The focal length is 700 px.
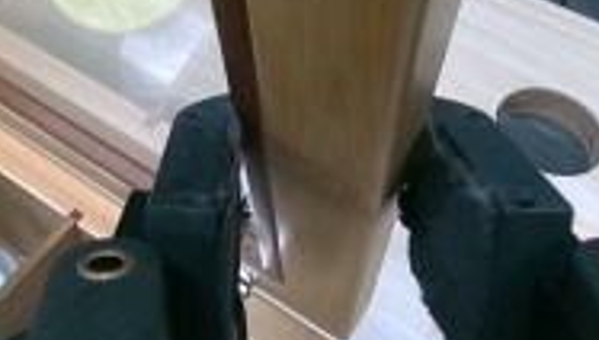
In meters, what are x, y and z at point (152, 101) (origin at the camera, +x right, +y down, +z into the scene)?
(-0.041, -0.019, 0.191)

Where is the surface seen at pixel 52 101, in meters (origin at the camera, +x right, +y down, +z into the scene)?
(-0.074, -0.021, 0.203)

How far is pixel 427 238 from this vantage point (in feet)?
0.308

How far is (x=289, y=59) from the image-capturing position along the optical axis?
2.91 inches

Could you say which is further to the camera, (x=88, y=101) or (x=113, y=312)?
(x=88, y=101)

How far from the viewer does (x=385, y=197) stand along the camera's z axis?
9.5 centimetres

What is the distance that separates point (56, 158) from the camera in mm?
201

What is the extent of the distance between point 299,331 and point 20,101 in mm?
106

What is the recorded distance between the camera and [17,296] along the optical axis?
0.605 ft

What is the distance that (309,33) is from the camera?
2.69 inches

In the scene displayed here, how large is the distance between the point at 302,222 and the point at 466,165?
0.038 m

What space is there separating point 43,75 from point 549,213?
0.167 meters

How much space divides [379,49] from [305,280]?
9.6 centimetres

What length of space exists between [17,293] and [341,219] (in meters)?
0.117

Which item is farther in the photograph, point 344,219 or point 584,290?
point 344,219

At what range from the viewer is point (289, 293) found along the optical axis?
0.174 meters

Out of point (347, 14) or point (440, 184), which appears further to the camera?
point (440, 184)

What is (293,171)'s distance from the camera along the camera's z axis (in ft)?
0.317

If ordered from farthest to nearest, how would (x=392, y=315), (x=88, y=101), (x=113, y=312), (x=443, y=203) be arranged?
(x=392, y=315), (x=88, y=101), (x=443, y=203), (x=113, y=312)

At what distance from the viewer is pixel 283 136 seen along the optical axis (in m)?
0.089

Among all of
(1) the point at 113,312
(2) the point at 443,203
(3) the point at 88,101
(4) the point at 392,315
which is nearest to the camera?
(1) the point at 113,312

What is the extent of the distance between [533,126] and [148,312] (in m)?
0.299

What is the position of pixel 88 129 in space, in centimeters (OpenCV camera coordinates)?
(-6.2, -1.2, 20.0)
